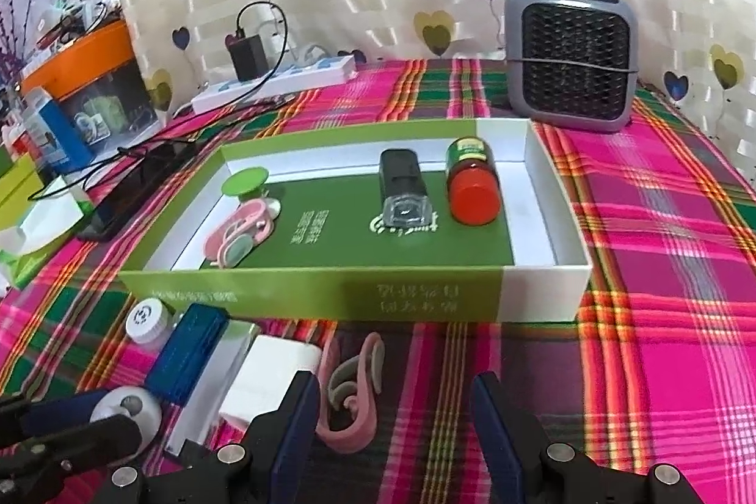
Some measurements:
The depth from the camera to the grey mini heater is 8.9 in.
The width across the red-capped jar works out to 1.1 in.
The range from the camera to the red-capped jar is 7.7 in.
